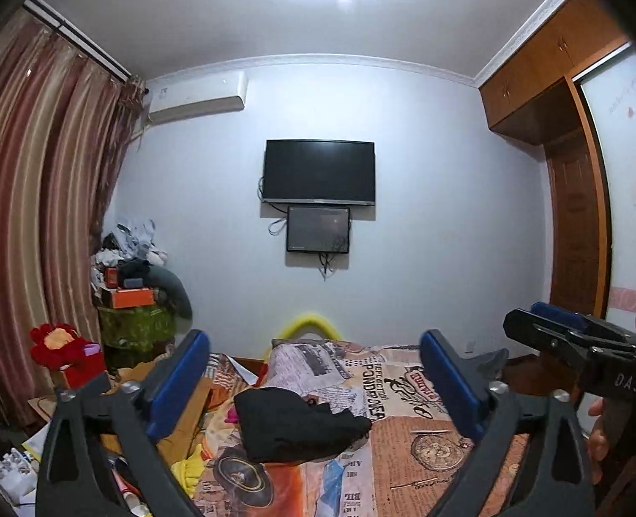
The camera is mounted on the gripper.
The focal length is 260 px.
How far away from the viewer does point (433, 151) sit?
162.9 cm.

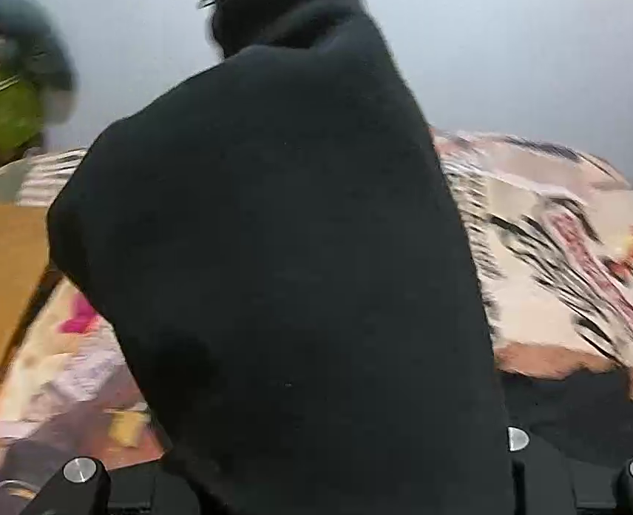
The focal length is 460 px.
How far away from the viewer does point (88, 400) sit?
32.5 cm.

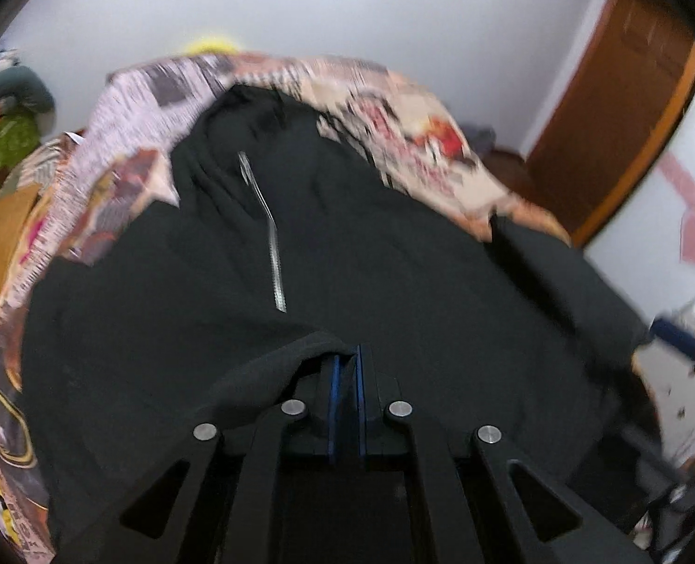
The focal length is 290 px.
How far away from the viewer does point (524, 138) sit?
165.1 cm.

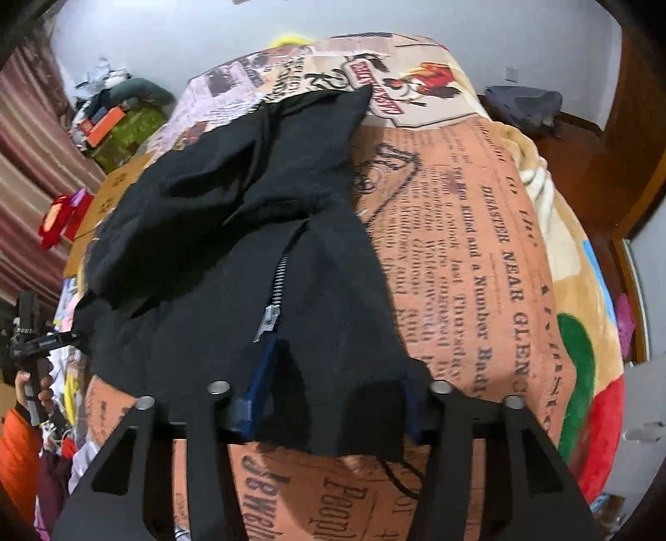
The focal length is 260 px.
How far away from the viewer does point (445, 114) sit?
31.8 cm.

